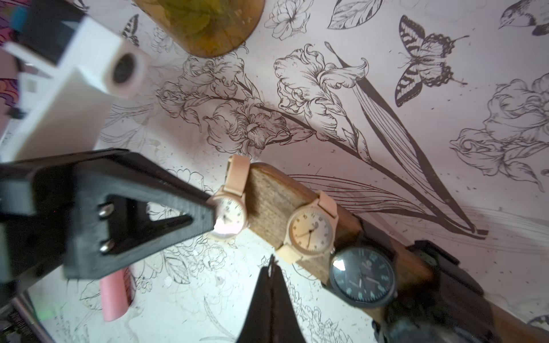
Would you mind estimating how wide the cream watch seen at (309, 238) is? about 3 cm
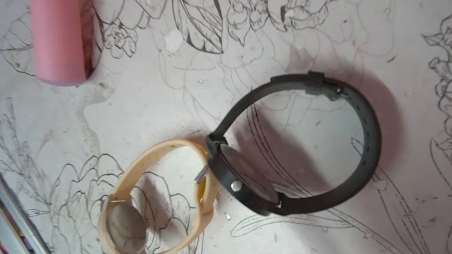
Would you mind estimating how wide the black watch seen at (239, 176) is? about 7 cm
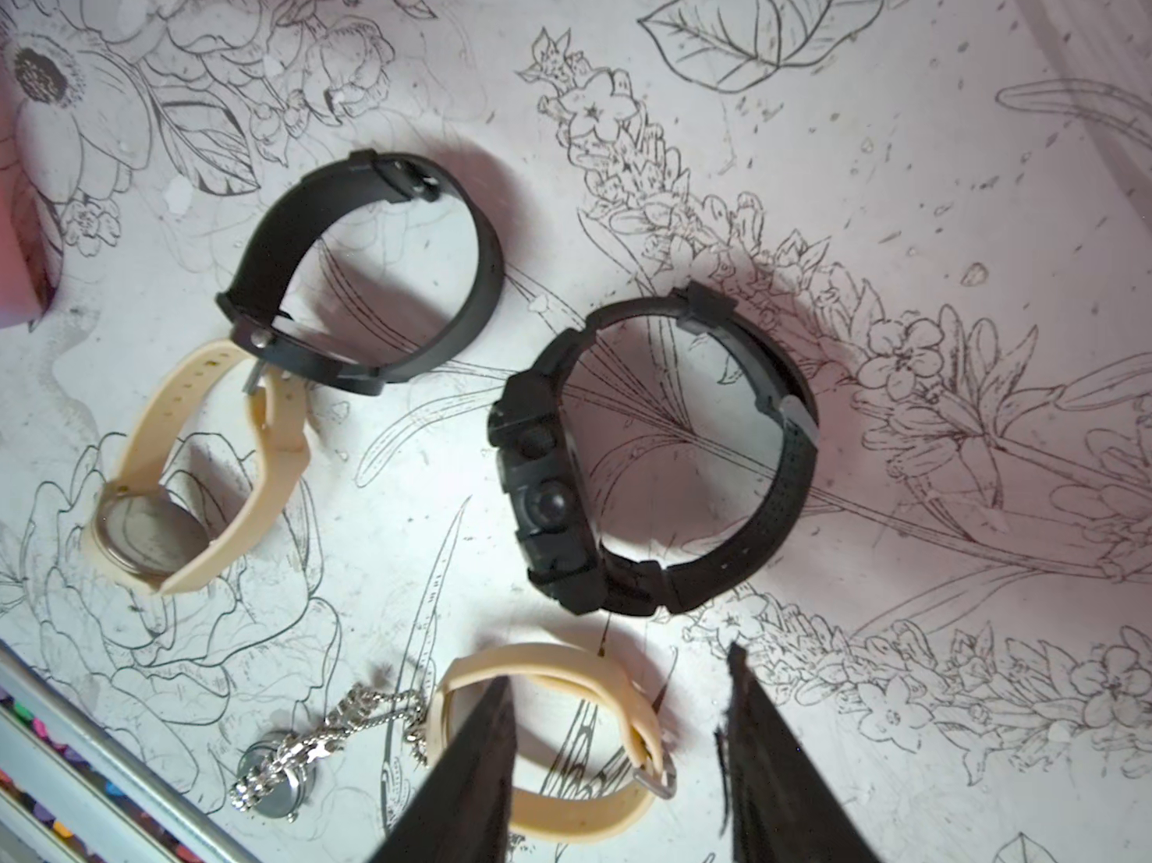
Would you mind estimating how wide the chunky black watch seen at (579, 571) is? about 8 cm
